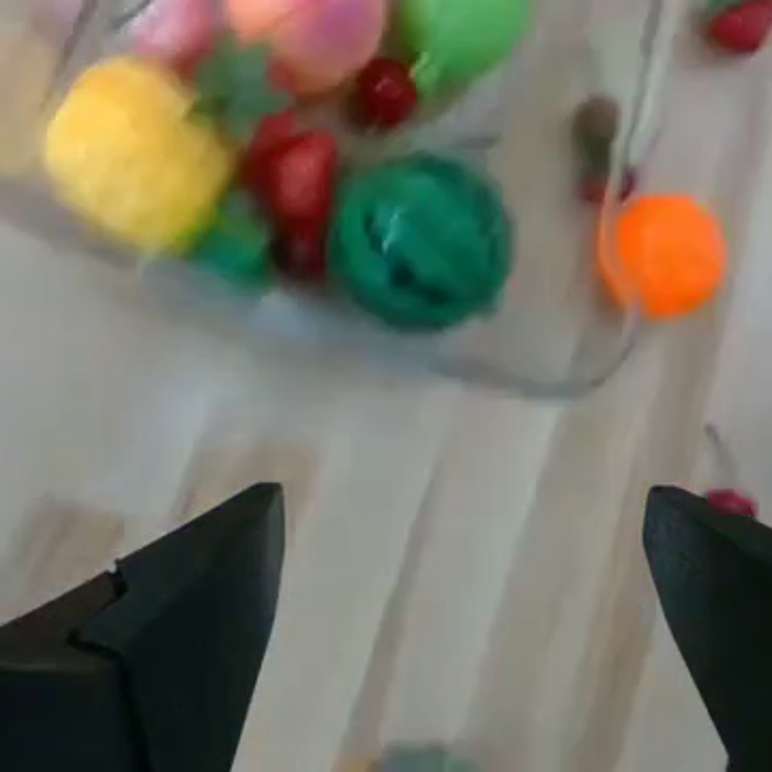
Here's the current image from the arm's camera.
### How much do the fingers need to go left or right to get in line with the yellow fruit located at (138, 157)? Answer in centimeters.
From here, 8.5 cm left.

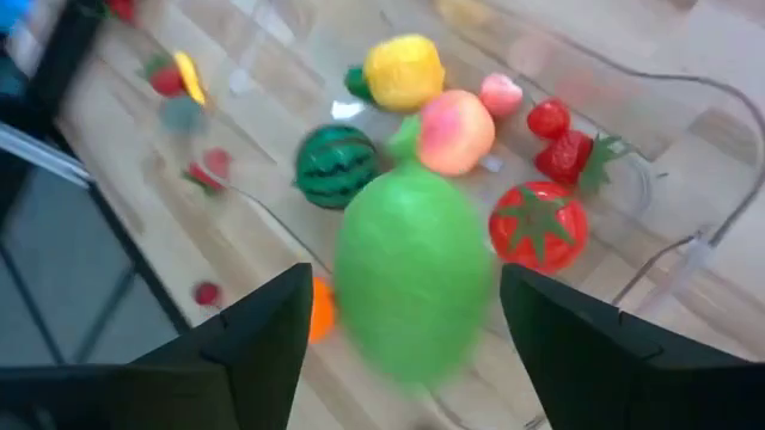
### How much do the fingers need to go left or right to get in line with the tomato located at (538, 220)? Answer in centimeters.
From here, 7.4 cm right.

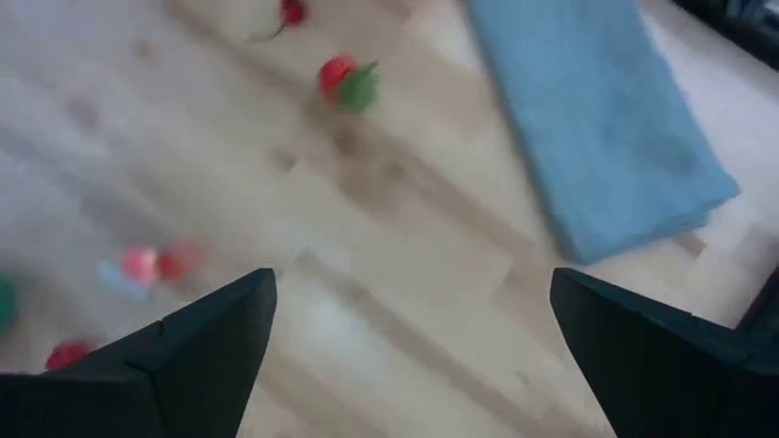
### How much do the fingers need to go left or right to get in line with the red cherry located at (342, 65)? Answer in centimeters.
From here, 4.3 cm left.

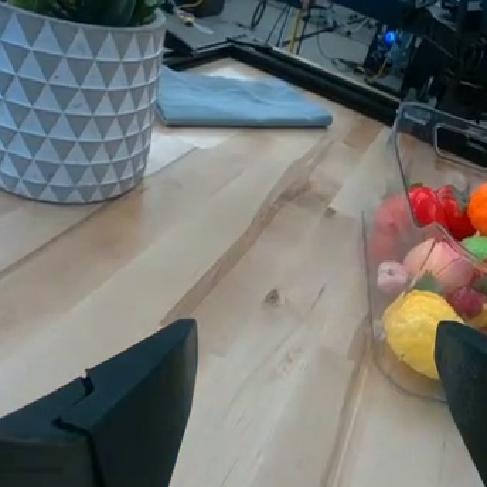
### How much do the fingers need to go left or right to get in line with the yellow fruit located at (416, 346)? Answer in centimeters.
From here, 6.9 cm right.

